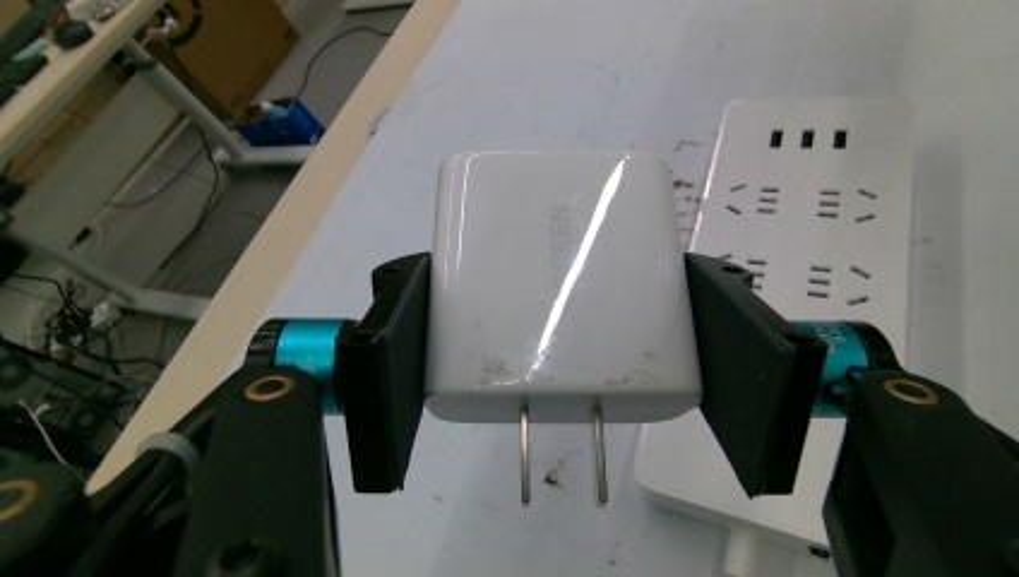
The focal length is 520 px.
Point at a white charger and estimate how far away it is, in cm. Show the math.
Position in the image: (563, 347)
Opposite edges: (428, 326), (690, 326)
Apparent size = 690 - 428 = 262 px
Actual size ≈ 4.7 cm
Distance from the camera = focal length × actual size / apparent size = 520 × 4.7 / 262 = 9.3 cm
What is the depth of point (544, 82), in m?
0.407
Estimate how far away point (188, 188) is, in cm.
247.0
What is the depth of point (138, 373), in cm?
180.9
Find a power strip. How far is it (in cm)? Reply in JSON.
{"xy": [808, 198], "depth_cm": 23.9}
